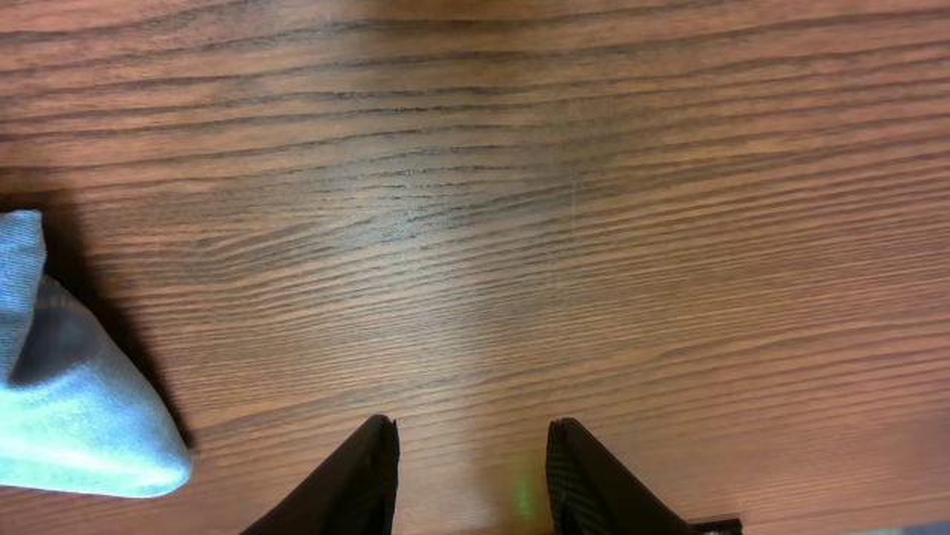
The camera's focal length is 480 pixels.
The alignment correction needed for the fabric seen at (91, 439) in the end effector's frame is 15cm left and 7cm down.
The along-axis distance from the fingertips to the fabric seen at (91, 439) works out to 7cm.
